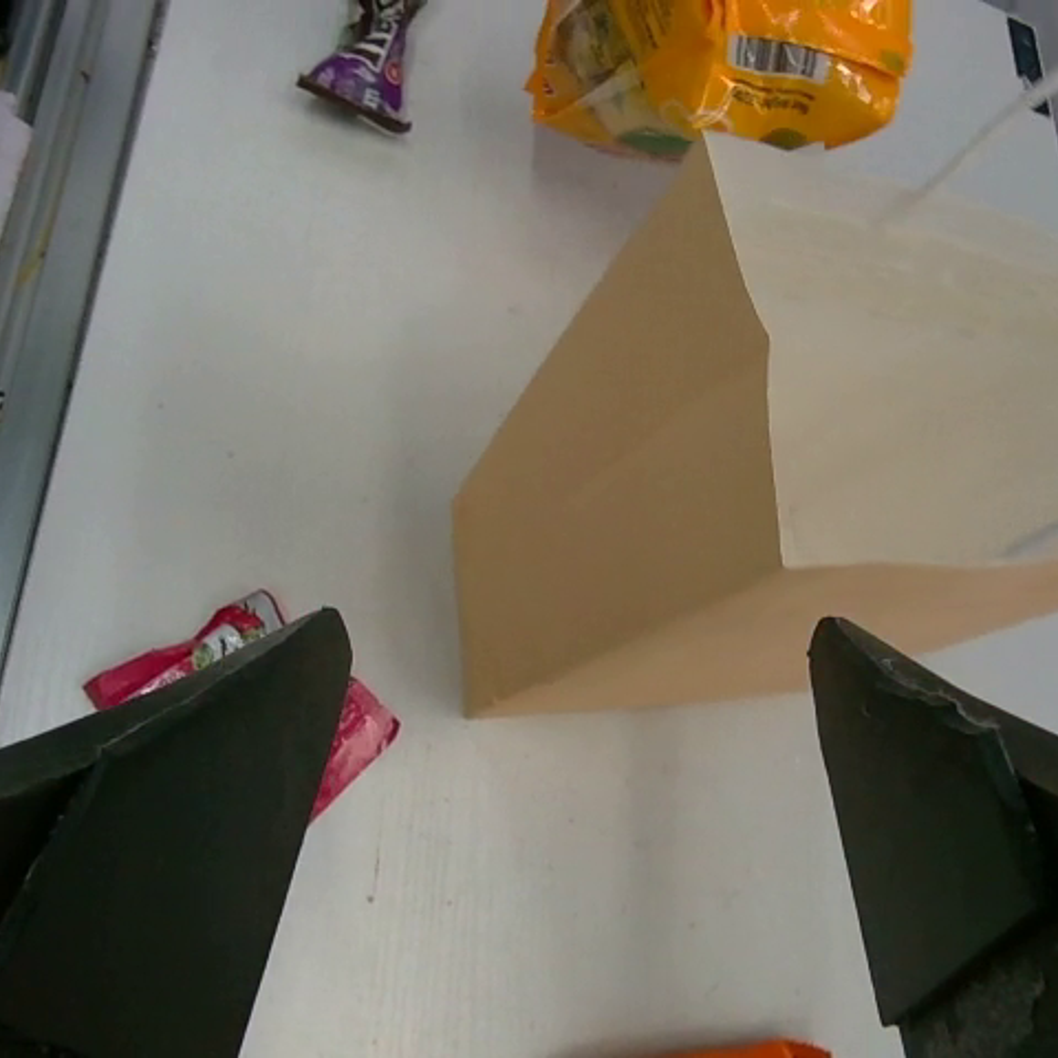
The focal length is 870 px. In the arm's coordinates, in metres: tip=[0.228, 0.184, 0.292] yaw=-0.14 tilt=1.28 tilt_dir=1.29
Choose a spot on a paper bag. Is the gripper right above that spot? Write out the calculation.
Paper bag: pixel (640, 530)
Going straight down, the gripper lands at: (338, 775)
Error right in the picture ≈ 0.047 m
Error up in the picture ≈ 0.052 m
Picture right, in the arm's axes = (cos(yaw), sin(yaw)) = (cos(-0.14), sin(-0.14)) = (0.990, -0.140)
Picture up, in the arm's axes = (-sin(yaw), cos(yaw)) = (0.140, 0.990)
Move = error right × picture right + error up × picture up = 0.047 × (0.990, -0.140) + 0.052 × (0.140, 0.990) = (0.054, 0.045) m
Goal = tip + move = (0.228, 0.184) + (0.054, 0.045) = (0.282, 0.229) m
Distance to move = √(0.054² + 0.045²) = 0.070 m
Lined up (within 0.02 m)? 0.070 ≥ 0.02, so no
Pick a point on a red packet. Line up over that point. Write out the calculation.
Red packet: pixel (364, 732)
Going straight down, the gripper lands at: (338, 775)
Error right in the picture ≈ 0.009 m
Error up in the picture ≈ 0.018 m
Picture right, in the arm's axes = (cos(yaw), sin(yaw)) = (cos(-0.14), sin(-0.14)) = (0.990, -0.140)
Picture up, in the arm's axes = (-sin(yaw), cos(yaw)) = (0.140, 0.990)
Move = error right × picture right + error up × picture up = 0.009 × (0.990, -0.140) + 0.018 × (0.140, 0.990) = (0.011, 0.017) m
Goal = tip + move = (0.228, 0.184) + (0.011, 0.017) = (0.239, 0.201) m
Distance to move = √(0.011² + 0.017²) = 0.02025 m
Lined up to begin with (within 0.02 m)? 0.02025 ≥ 0.02, so no
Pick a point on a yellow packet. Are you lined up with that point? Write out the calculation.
Yellow packet: pixel (635, 76)
Going straight down, the gripper lands at: (338, 775)
Error right in the picture ≈ 0.081 m
Error up in the picture ≈ 0.314 m
Picture right, in the arm's axes = (cos(yaw), sin(yaw)) = (cos(-0.14), sin(-0.14)) = (0.990, -0.140)
Picture up, in the arm's axes = (-sin(yaw), cos(yaw)) = (0.140, 0.990)
Move = error right × picture right + error up × picture up = 0.081 × (0.990, -0.140) + 0.314 × (0.140, 0.990) = (0.124, 0.300) m
Goal = tip + move = (0.228, 0.184) + (0.124, 0.300) = (0.352, 0.484) m
Distance to move = √(0.124² + 0.300²) = 0.325 m
Lined up (within 0.02 m)? 0.325 ≥ 0.02, so no
